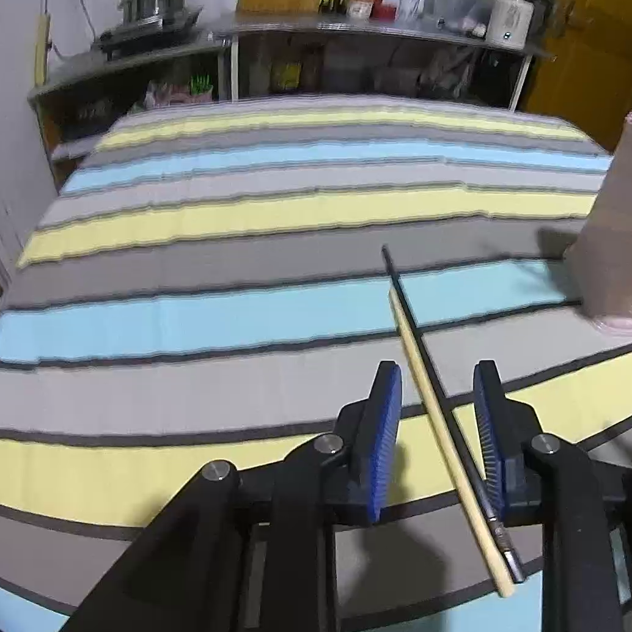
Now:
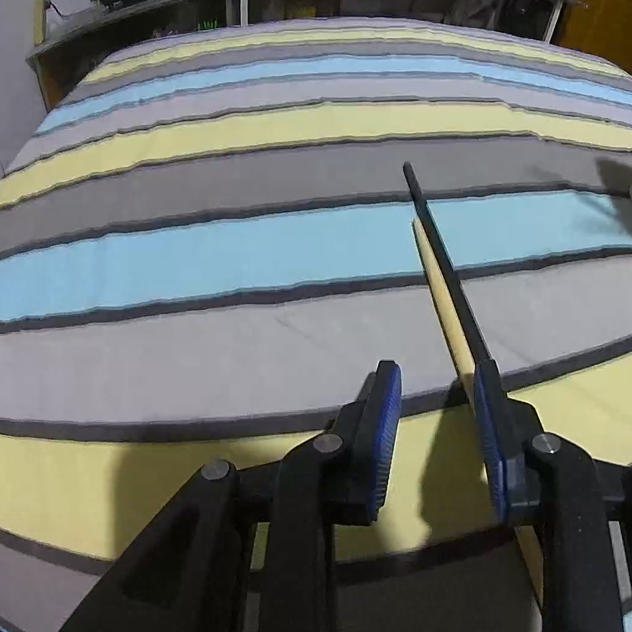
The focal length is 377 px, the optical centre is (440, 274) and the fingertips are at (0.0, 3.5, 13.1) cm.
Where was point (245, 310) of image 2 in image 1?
[277, 356]
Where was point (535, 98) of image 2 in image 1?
[490, 175]
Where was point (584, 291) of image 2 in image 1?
[516, 338]
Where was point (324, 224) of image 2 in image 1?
[325, 294]
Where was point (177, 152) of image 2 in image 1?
[206, 230]
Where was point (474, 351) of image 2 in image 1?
[433, 384]
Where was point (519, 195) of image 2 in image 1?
[468, 268]
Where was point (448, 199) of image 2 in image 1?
[415, 273]
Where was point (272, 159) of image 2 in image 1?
[283, 242]
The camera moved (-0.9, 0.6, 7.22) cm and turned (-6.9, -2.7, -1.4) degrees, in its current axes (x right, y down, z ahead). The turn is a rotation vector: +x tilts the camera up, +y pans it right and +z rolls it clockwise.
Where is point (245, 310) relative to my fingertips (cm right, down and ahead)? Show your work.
Match in image 1: (277, 356)
Lens distortion: large, but it mostly cancels out here
Corrected for the turn = (277, 356) rotated by (6.9, 2.7, 1.4) degrees = (299, 305)
Disparity in x = 299 − 245 = 54 px
Pixels from centre = 299 − 440 = -141 px
Depth = (focal length × move right − pixels from centre × move ahead) ÷ disparity = (377 × (-0.9) − (-141) × 7.22) ÷ 54 = (-339.3 − (-1018.02)) ÷ 54 = 678.72 ÷ 54 = 12.6 cm
Right of the camera ≈ -7.2 cm
Down from the camera ≈ 1.4 cm
Offset = (right, down, depth) − fingertips = (-7.2, 1.4, 12.6) − (0.0, 3.5, 13.1) = (-7.2, -2.1, -0.5) cm
Is that point where the fingertips would close? no
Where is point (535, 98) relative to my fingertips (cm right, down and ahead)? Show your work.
Match in image 1: (490, 175)
Lens distortion: too large to triangulate
Depth by eye ≈ 30.1 cm
Right of the camera ≈ 8.4 cm
Down from the camera ≈ -15.7 cm
Offset = (right, down, depth) − fingertips = (8.4, -15.7, 30.1) − (0.0, 3.5, 13.1) = (8.4, -19.2, 17.0) cm
Is that point where the fingertips would close? no
